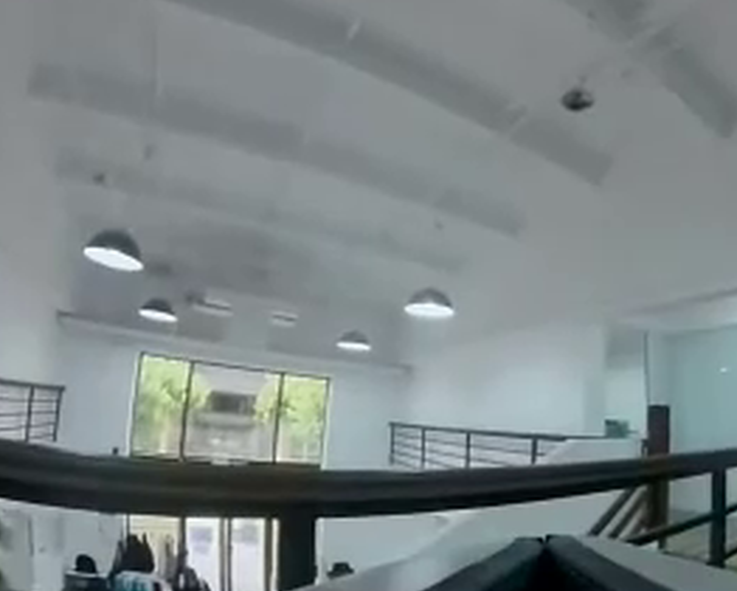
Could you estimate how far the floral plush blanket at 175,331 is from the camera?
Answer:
I can't spot any floral plush blanket.
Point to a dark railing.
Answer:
209,474
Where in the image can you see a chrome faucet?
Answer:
I can't tell, because I don't see any chrome faucet.
